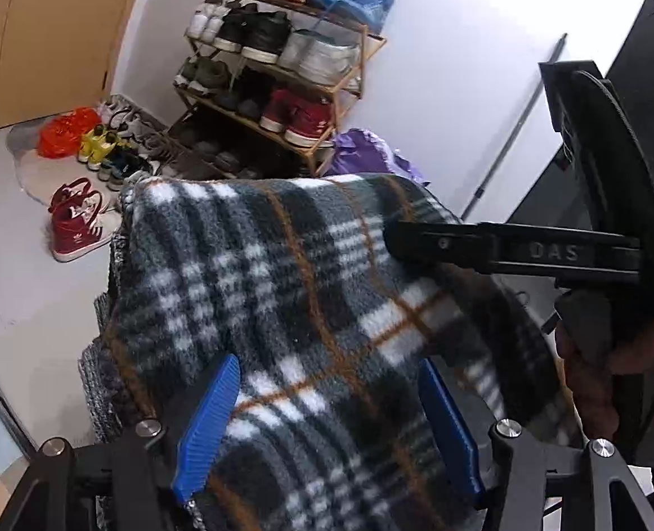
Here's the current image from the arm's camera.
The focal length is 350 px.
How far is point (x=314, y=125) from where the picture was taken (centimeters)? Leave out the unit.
98.4
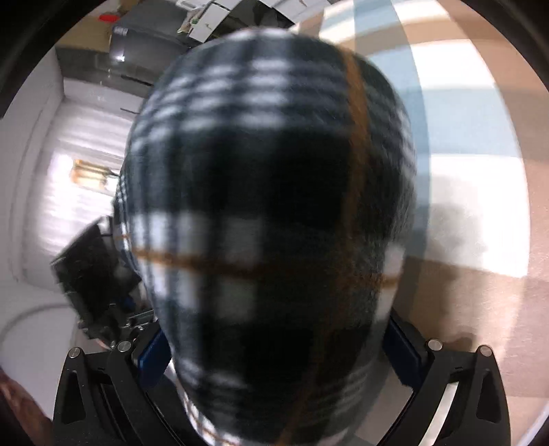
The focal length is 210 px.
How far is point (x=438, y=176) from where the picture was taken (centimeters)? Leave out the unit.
8.2
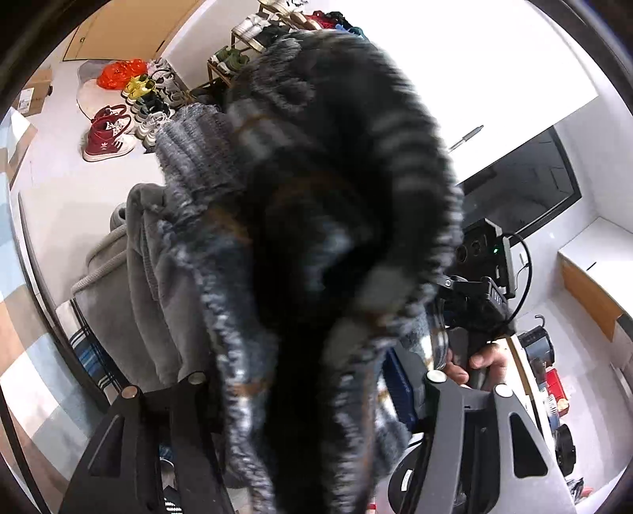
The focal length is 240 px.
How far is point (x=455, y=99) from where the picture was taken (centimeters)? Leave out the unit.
72.8
